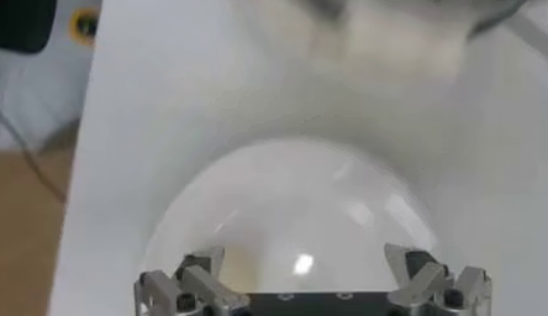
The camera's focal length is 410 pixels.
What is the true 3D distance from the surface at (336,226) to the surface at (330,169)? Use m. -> Straight line: 0.063 meters.
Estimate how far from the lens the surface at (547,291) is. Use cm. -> 47.6 centimeters, roughly.
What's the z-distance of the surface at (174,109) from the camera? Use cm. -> Approximately 42.0 centimeters.
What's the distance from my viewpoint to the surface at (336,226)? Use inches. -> 17.1 inches from the camera.
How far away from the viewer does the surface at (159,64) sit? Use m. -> 0.420 meters.
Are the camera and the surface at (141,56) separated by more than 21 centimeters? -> yep
